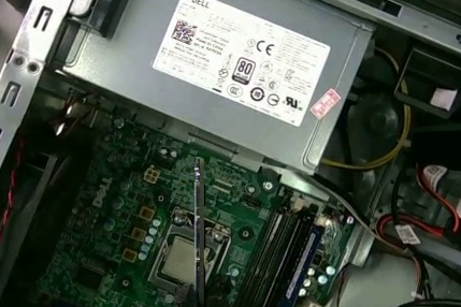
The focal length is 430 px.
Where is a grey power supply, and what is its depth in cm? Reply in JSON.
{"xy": [230, 63], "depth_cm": 20.7}
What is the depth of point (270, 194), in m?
0.35
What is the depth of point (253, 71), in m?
0.21
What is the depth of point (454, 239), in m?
0.27
